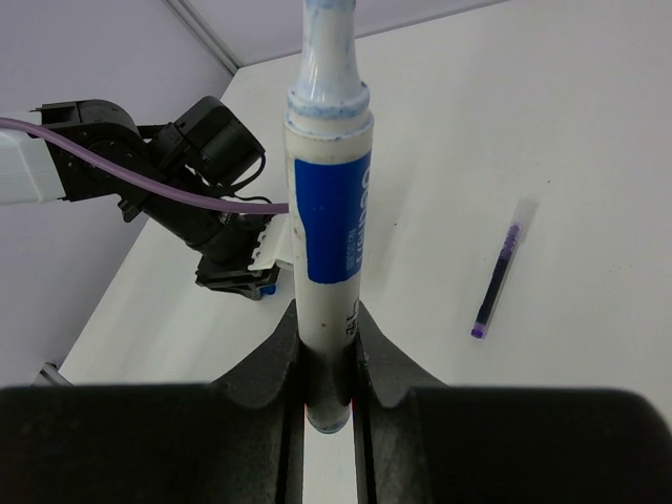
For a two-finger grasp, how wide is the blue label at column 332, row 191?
0.011 metres.

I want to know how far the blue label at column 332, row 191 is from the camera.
0.067 metres.

